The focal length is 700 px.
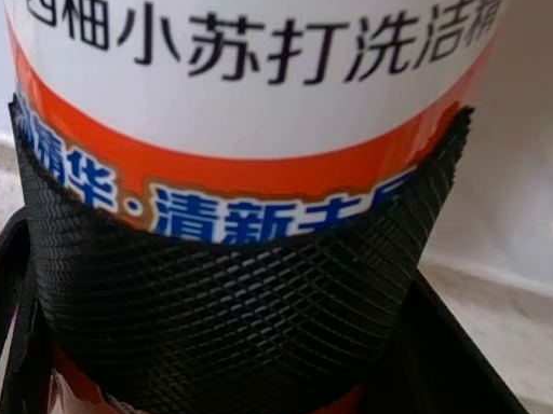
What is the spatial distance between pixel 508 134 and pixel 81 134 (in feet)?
0.530

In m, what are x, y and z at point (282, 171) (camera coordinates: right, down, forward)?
(0.000, -0.003, 0.067)

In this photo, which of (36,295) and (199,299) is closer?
(199,299)

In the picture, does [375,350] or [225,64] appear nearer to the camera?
[225,64]

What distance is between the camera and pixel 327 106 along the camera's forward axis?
6.4 centimetres

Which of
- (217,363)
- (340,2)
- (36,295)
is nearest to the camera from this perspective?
(340,2)

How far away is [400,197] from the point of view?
0.255 ft

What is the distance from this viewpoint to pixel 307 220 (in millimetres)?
72

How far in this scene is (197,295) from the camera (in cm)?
7.7

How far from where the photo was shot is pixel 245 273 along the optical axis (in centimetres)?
7.5

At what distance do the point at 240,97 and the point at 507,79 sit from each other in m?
0.147

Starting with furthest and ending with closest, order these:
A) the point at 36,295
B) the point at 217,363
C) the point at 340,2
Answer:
the point at 36,295
the point at 217,363
the point at 340,2

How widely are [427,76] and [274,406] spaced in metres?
0.046

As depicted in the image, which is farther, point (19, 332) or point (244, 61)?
point (19, 332)

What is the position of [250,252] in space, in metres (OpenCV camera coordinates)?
(-0.003, 0.005, 0.073)

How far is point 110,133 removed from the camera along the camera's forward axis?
66 mm

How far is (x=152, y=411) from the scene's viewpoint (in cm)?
9.0

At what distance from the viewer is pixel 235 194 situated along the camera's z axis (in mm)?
68

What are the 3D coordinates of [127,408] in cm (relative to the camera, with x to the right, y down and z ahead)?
(-2.0, 2.7, 9.2)

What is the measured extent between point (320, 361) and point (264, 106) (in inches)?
1.52

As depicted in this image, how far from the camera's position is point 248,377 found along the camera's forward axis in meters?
0.085

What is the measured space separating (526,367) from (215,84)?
0.229 m
